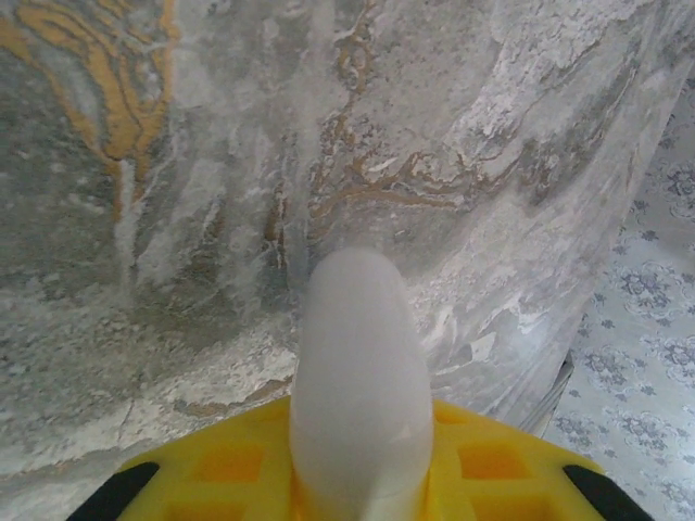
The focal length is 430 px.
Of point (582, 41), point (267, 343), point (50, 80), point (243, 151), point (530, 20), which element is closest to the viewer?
point (50, 80)

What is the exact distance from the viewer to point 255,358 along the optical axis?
4.33 inches

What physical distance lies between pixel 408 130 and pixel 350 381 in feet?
0.251

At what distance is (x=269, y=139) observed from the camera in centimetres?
8.5

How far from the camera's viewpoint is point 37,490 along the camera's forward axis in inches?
3.22

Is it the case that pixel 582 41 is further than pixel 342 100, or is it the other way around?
pixel 582 41

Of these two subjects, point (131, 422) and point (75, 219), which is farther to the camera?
point (131, 422)

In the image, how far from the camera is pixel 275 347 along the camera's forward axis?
0.114m

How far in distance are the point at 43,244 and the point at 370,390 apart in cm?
5.4

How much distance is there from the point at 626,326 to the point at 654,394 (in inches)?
3.35

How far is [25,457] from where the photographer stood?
0.077 metres

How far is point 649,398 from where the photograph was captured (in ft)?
1.589

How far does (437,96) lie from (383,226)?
0.039 metres

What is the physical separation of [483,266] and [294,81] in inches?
5.23

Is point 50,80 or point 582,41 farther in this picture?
point 582,41

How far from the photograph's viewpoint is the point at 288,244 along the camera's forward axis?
0.101 m

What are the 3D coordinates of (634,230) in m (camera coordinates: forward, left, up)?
(0.442, -0.296, 0.032)

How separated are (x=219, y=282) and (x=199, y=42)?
0.152ft

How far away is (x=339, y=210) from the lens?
108 mm

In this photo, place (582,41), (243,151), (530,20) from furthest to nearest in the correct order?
(582,41) > (530,20) > (243,151)

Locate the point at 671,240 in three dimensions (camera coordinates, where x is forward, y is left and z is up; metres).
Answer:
(0.421, -0.319, 0.021)

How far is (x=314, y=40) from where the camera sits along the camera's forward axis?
83 millimetres

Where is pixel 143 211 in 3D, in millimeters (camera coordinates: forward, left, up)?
(74, 36, 9)
